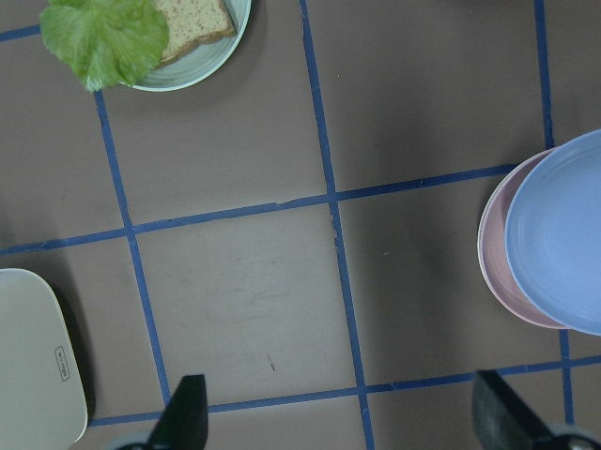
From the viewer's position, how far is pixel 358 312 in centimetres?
51.5

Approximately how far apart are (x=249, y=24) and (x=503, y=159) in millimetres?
315

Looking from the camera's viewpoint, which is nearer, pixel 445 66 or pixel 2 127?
pixel 445 66

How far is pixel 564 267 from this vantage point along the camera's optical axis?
48.3 cm

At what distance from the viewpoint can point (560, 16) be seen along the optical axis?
45.2 cm

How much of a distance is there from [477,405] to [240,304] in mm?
404

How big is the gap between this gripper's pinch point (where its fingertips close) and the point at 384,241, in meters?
0.35

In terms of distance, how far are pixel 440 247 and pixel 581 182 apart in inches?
6.38

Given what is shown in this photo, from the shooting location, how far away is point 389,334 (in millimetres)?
518

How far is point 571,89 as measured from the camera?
1.518 feet

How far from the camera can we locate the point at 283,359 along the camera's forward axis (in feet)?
1.74

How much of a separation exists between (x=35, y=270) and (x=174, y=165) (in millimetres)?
220

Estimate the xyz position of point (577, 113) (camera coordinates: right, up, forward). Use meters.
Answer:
(0.295, 0.121, 0.466)

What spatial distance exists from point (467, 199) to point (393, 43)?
188mm

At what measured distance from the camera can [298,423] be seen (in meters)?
0.54

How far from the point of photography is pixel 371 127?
18.96 inches

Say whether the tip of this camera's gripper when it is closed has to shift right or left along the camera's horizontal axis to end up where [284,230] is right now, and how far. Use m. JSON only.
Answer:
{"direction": "left", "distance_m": 0.034}

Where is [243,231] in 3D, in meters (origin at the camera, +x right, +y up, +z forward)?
(-0.069, -0.005, 0.508)

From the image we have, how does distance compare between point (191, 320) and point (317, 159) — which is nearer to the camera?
point (317, 159)

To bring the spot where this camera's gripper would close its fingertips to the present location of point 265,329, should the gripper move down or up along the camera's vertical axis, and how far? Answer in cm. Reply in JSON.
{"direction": "down", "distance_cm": 6.7}

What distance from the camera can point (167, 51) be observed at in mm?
457

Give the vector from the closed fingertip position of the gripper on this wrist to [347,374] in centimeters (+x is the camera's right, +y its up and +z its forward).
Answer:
(4.2, -12.2, 36.8)

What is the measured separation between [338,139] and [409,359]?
274 millimetres

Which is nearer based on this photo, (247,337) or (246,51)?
(246,51)

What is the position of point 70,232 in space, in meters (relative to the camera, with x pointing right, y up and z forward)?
(-0.278, -0.006, 0.521)
